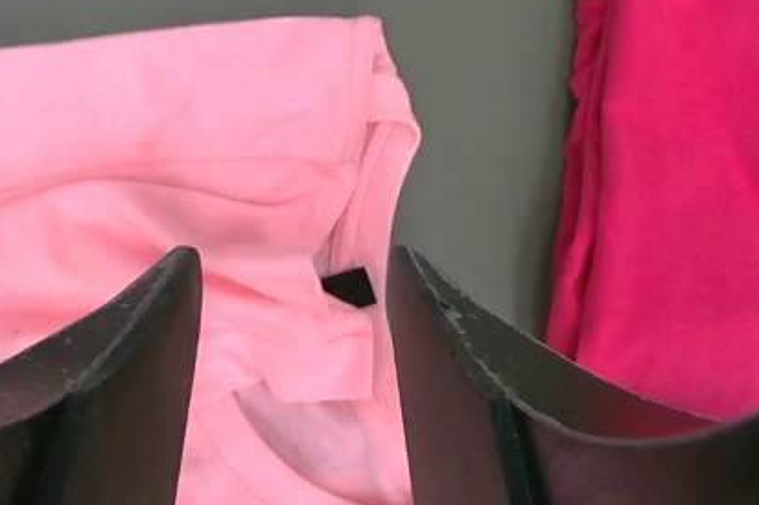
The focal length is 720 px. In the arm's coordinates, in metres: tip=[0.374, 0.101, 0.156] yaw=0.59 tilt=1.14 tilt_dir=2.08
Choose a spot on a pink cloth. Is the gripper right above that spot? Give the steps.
Pink cloth: pixel (728, 286)
Where the gripper would land: (243, 299)
Error right in the image ~ 0.191 m
Error up in the image ~ 0.007 m
Image right, in the arm's axes = (cos(yaw), sin(yaw)) = (cos(0.59), sin(0.59)) = (0.831, 0.556)
Image up, in the arm's axes = (-sin(yaw), cos(yaw)) = (-0.556, 0.831)
Move = error right * image right + error up * image up = 0.191 * (0.831, 0.556) + 0.007 * (-0.556, 0.831) = (0.155, 0.112) m
New position = tip + move = (0.374, 0.101) + (0.155, 0.112) = (0.529, 0.213) m
Distance to move = sqrt(0.155**2 + 0.112**2) = 0.191 m
Lined up (within 0.02 m)? 0.191 >= 0.02, so no
